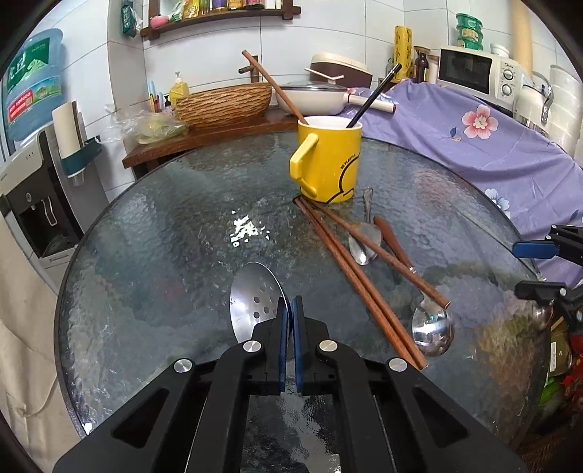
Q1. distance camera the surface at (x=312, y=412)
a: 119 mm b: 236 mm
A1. a: 119 mm

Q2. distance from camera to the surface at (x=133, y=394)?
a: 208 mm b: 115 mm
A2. b: 115 mm

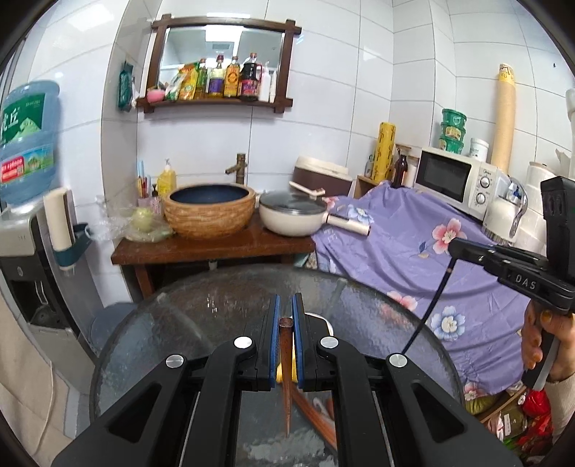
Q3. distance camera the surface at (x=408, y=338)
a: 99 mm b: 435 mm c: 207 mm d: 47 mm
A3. b: 435 mm

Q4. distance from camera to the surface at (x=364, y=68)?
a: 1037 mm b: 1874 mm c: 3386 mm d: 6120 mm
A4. a: 1037 mm

